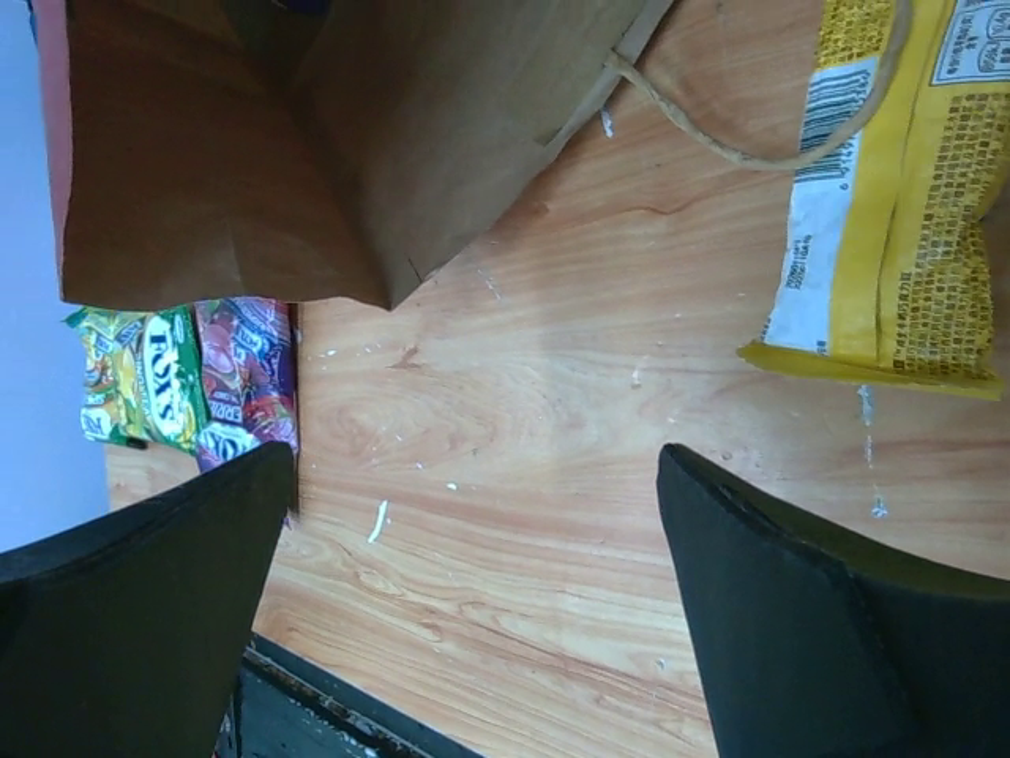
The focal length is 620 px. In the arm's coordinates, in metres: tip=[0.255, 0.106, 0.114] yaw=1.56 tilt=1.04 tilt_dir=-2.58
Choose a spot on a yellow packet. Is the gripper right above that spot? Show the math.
Yellow packet: pixel (881, 300)
Spot straight below the gripper: (675, 417)
Gap right in the image ≈ 0.070 m
Gap up in the image ≈ 0.038 m
Image right, in the arm's axes = (cos(yaw), sin(yaw)) = (cos(1.56), sin(1.56)) = (0.011, 1.000)
Image up, in the arm's axes = (-sin(yaw), cos(yaw)) = (-1.000, 0.011)
Move = gap right · image right + gap up · image up = 0.070 · (0.011, 1.000) + 0.038 · (-1.000, 0.011) = (-0.037, 0.070) m
Goal = tip + move = (0.255, 0.106) + (-0.037, 0.070) = (0.218, 0.176) m
Distance to move = √((-0.037)² + 0.070²) = 0.079 m
Lined up (within 0.02 m)? 0.079 ≥ 0.02, so no
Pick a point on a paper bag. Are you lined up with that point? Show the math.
Paper bag: pixel (295, 158)
Spot straight below the gripper: (675, 417)
Gap right in the image ≈ -0.195 m
Gap up in the image ≈ 0.123 m
Image right, in the arm's axes = (cos(yaw), sin(yaw)) = (cos(1.56), sin(1.56)) = (0.011, 1.000)
Image up, in the arm's axes = (-sin(yaw), cos(yaw)) = (-1.000, 0.011)
Move = gap right · image right + gap up · image up = -0.195 · (0.011, 1.000) + 0.123 · (-1.000, 0.011) = (-0.125, -0.194) m
Goal = tip + move = (0.255, 0.106) + (-0.125, -0.194) = (0.130, -0.088) m
Distance to move = √((-0.125)² + (-0.194)²) = 0.231 m
Lined up (within 0.02 m)? 0.231 ≥ 0.02, so no
